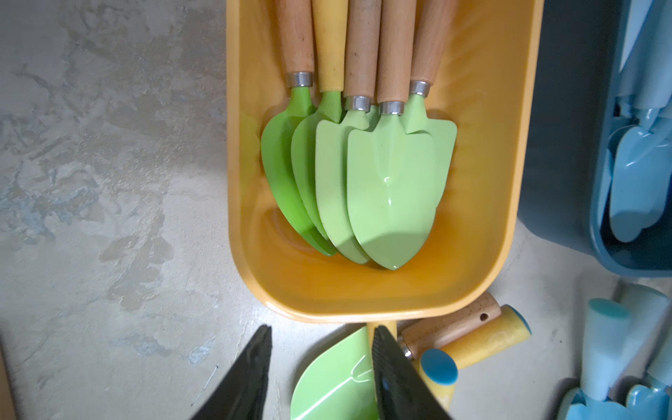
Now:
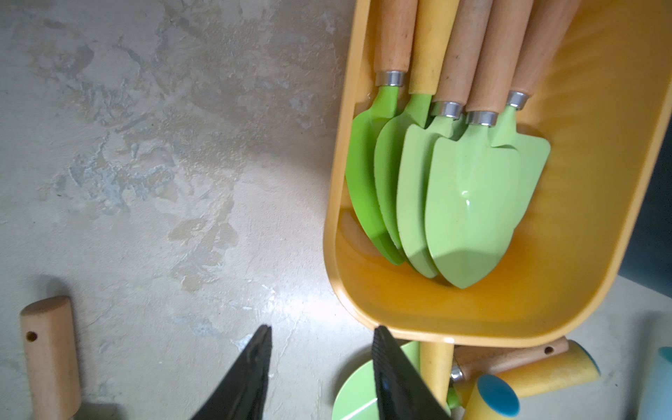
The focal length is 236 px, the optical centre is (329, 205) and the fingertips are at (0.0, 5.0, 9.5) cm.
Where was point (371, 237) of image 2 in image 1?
[301, 232]
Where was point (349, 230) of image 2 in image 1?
[283, 229]
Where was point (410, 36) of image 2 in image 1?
[308, 39]
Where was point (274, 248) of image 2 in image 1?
[212, 256]
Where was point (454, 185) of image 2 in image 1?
[374, 173]
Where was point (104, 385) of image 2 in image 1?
out of view
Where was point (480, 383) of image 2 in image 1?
[423, 358]
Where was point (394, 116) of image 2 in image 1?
[309, 114]
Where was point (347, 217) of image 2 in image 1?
[277, 216]
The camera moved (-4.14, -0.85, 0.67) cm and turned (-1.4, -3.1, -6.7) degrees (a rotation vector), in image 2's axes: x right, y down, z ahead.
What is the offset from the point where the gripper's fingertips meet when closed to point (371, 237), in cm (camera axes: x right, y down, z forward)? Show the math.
Same point in image 1: (301, 232)
Lens distortion: small
Corrected for the turn = (301, 232) rotated by (1.4, 3.1, 6.7) degrees = (311, 223)
Shift in x = 311 - 371 = -60 px
Pixels from centre = 311 - 329 = -18 px
Depth = (focal length × move right - pixels from centre × move ahead) / shift = (236 × (-4.14) - (-18) × 0.67) / (-60) = (-977.04 - (-12.06)) / (-60) = -964.98 / (-60) = 16.1 cm
Right of the camera ≈ 2.9 cm
Down from the camera ≈ 2.0 cm
From the fingertips = (right, down, depth) - fingertips = (2.9, 2.0, 16.1) - (0.0, 5.0, 9.5) = (2.9, -3.0, 6.6) cm
Between the fingers? no
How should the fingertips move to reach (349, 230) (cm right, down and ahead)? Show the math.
Same point in image 1: (283, 229)
Lens distortion: small
Corrected for the turn = (283, 229) rotated by (1.4, 3.1, 6.7) degrees = (294, 218)
Shift in x = 294 - 349 = -55 px
Pixels from centre = 294 - 329 = -35 px
Depth = (focal length × move right - pixels from centre × move ahead) / shift = (236 × (-4.14) - (-35) × 0.67) / (-55) = (-977.04 - (-23.45)) / (-55) = -953.59 / (-55) = 17.3 cm
Right of the camera = (x - centre x) × depth / focal length = (349 - 329) × 17.3 / 236 = 1.5 cm
Down from the camera = (y - centre y) × depth / focal length = (230 - 205) × 17.3 / 236 = 1.8 cm
From the fingertips = (right, down, depth) - fingertips = (1.5, 1.8, 17.3) - (0.0, 5.0, 9.5) = (1.5, -3.2, 7.8) cm
Between the fingers? no
